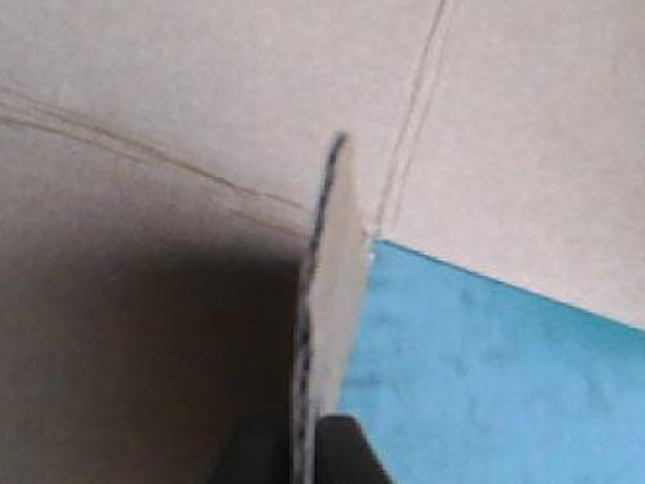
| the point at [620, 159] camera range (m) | 0.197 |
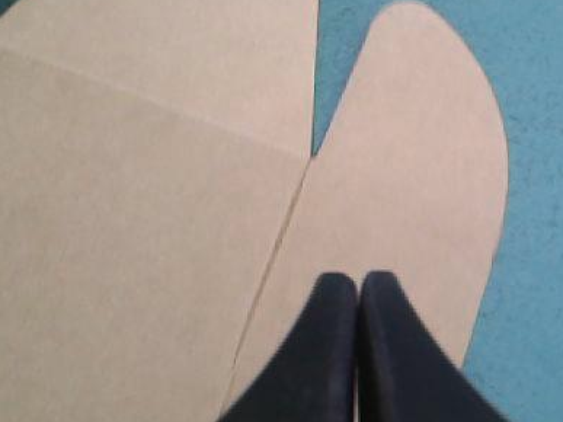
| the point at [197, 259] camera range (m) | 0.355 |
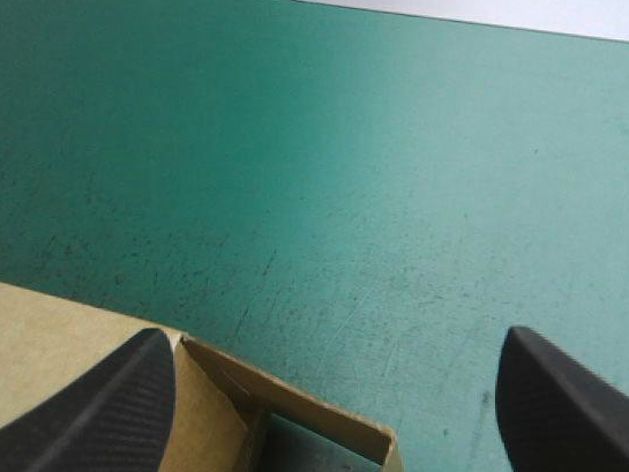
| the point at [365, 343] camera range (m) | 0.442 |
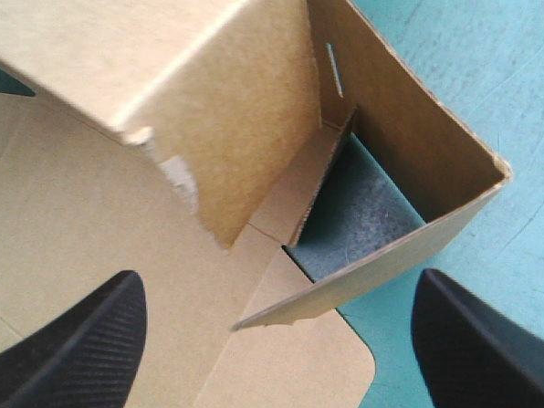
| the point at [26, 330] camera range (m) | 0.384 |
